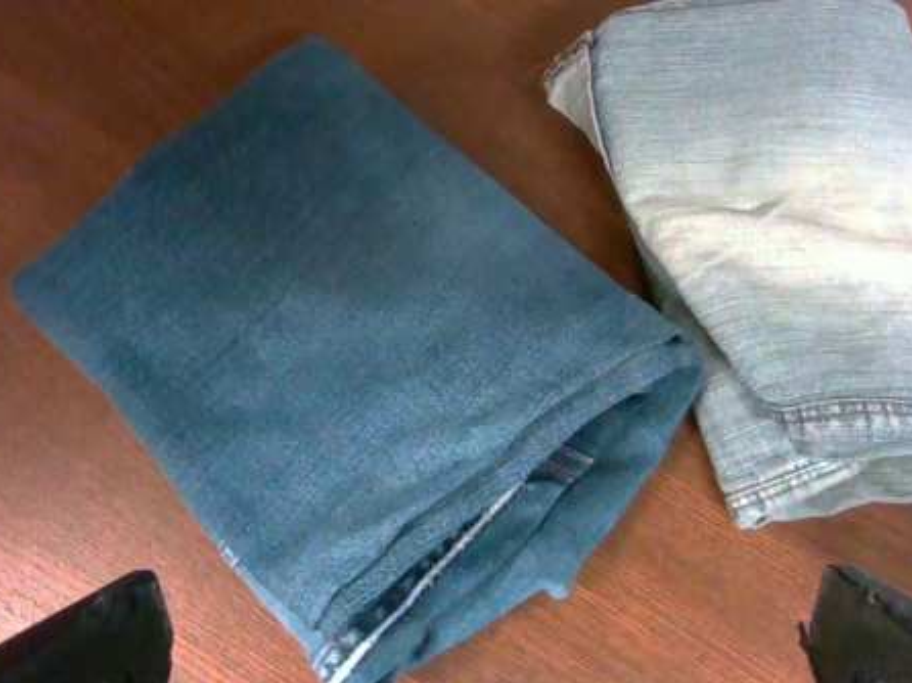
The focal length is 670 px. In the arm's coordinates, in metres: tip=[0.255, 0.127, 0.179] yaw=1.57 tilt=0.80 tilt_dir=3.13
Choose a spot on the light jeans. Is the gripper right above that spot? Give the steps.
Light jeans: pixel (755, 109)
Where the gripper would land: (486, 606)
Offset right in the picture ≈ 0.117 m
Offset up in the picture ≈ 0.210 m
Picture right, in the arm's axes = (cos(yaw), sin(yaw)) = (cos(1.57), sin(1.57)) = (0.001, 1.000)
Picture up, in the arm's axes = (-sin(yaw), cos(yaw)) = (-1.000, 0.001)
Move = offset right * picture right + offset up * picture up = 0.117 * (0.001, 1.000) + 0.210 * (-1.000, 0.001) = (-0.210, 0.117) m
Goal = tip + move = (0.255, 0.127) + (-0.210, 0.117) = (0.045, 0.244) m
Distance to move = sqrt((-0.210)^2 + 0.117^2) = 0.240 m
Lined up (within 0.02 m)? 0.240 >= 0.02, so no
